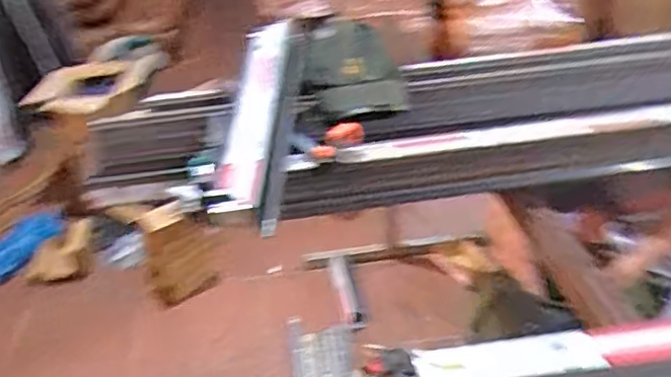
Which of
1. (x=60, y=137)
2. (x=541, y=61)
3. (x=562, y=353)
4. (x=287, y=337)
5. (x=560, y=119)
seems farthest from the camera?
(x=60, y=137)

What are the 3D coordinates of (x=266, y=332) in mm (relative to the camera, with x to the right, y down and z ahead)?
(-195, 406, 1801)

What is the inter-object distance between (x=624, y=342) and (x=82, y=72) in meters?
2.35

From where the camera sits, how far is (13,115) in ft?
8.25

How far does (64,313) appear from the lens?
1.91 metres

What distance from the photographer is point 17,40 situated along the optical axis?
257.9 centimetres

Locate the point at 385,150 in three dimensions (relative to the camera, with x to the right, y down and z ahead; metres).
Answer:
(0.077, -0.059, 0.997)

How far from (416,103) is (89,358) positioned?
1.27 metres

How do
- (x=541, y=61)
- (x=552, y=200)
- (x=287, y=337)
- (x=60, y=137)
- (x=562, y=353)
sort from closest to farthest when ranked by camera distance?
(x=562, y=353)
(x=541, y=61)
(x=287, y=337)
(x=552, y=200)
(x=60, y=137)

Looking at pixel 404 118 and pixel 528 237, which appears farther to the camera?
pixel 528 237

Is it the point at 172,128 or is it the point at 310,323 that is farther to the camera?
the point at 310,323

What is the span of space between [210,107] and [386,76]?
12.12 inches

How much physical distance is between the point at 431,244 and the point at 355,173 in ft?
4.21

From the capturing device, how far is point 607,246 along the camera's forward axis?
2.13m

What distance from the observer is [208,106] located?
3.590 ft

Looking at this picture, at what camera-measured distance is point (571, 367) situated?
661 millimetres

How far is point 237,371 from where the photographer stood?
1.76m

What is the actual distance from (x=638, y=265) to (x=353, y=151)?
1.19 m

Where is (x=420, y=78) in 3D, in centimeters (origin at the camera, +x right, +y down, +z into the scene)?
(15.2, -19.8, 116.6)

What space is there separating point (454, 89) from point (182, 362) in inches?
44.09

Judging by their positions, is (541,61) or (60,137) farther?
(60,137)

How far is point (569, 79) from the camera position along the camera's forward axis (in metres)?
1.18

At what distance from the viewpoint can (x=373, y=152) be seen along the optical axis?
98.8 cm
